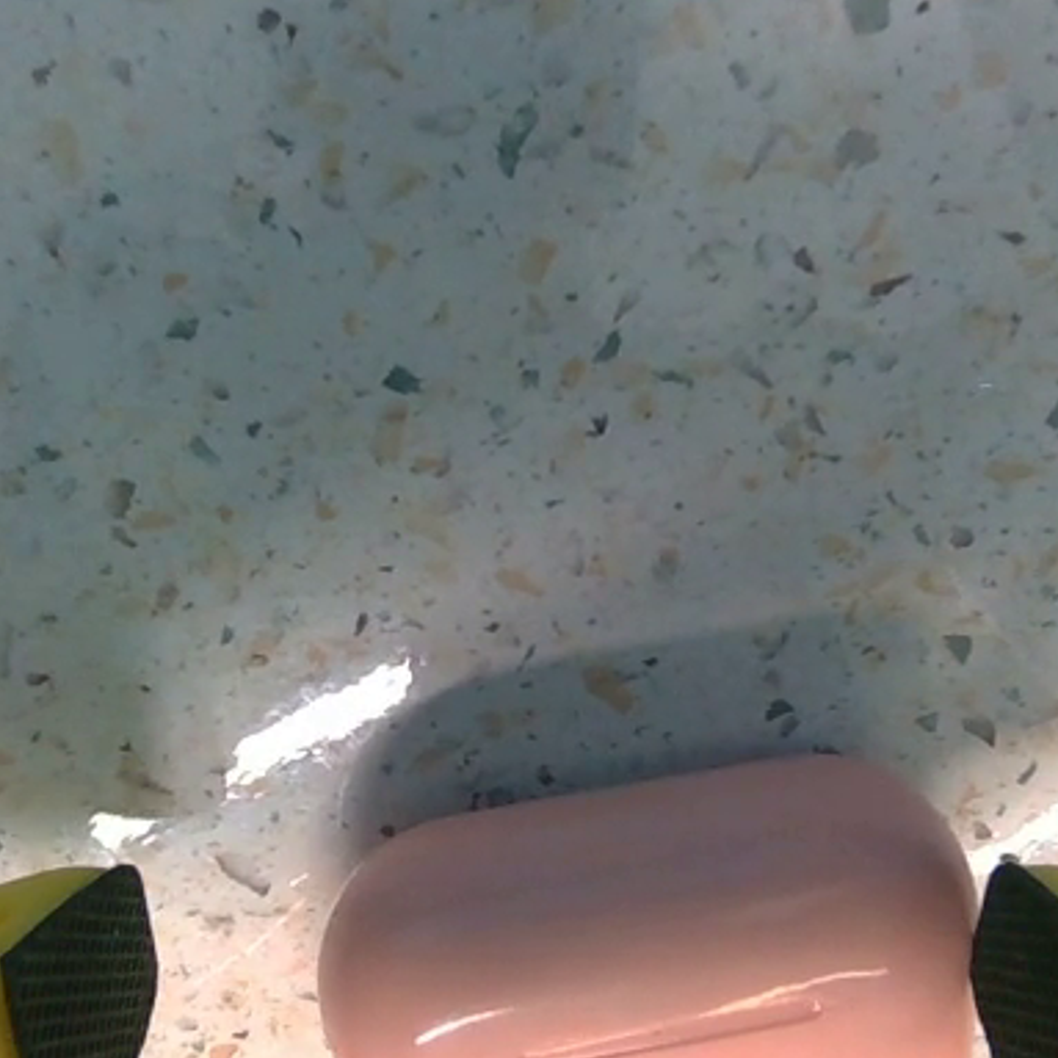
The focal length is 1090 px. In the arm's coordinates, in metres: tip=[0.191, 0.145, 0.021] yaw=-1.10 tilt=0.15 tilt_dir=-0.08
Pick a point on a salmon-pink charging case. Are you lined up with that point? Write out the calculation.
Salmon-pink charging case: pixel (697, 973)
Spot straight below the gripper: (561, 923)
Error right in the image ≈ 0.011 m
Error up in the image ≈ -0.002 m
Image right, in the arm's axes = (cos(yaw), sin(yaw)) = (cos(-1.10), sin(-1.10)) = (0.454, -0.891)
Image up, in the arm's axes = (-sin(yaw), cos(yaw)) = (0.891, 0.454)
Move = error right × image right + error up × image up = 0.011 × (0.454, -0.891) + (-0.002) × (0.891, 0.454) = (0.003, -0.011) m
New position = tip + move = (0.191, 0.145) + (0.003, -0.011) = (0.194, 0.134) m
Distance to move = √(0.003² + (-0.011)²) = 0.011 m
Lined up (within 0.02 m)? 0.011 < 0.02, so yes
